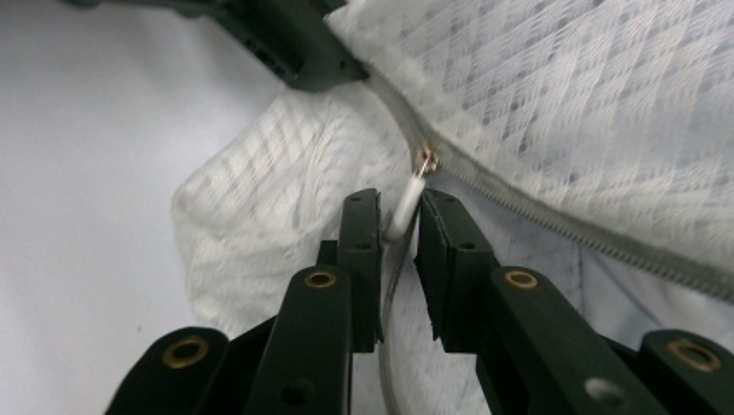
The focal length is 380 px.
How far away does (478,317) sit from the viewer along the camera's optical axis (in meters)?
0.068

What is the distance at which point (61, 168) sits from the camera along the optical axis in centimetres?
12.0

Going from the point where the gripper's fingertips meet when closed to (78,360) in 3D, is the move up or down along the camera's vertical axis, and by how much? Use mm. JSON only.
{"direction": "down", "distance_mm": 40}

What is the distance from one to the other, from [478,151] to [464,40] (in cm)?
2.9

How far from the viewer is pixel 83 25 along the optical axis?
127 millimetres

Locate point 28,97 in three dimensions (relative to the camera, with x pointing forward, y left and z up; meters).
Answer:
(0.123, 0.111, 0.036)

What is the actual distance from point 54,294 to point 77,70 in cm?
7.4

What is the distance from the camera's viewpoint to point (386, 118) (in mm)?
106

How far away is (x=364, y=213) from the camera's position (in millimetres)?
82

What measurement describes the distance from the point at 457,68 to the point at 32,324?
146 millimetres

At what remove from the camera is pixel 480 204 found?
110 mm

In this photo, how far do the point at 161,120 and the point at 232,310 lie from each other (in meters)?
0.070

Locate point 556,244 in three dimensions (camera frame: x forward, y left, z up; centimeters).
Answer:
(11.7, -5.9, -1.2)

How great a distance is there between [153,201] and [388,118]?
0.262ft

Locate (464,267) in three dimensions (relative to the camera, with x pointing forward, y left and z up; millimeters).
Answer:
(66, -17, -10)

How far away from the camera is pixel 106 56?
0.414 ft

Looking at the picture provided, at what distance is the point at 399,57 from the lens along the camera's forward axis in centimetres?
10.3

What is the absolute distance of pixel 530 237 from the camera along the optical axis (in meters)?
0.118

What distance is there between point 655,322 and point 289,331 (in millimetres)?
114

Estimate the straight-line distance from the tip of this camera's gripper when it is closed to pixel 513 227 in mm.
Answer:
36

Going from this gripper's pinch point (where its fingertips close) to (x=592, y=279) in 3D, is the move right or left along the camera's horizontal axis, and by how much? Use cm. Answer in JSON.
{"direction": "right", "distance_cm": 6.1}

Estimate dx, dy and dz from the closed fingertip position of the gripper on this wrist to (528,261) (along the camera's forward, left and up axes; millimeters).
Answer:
(6, -42, -11)

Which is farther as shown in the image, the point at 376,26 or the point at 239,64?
the point at 239,64
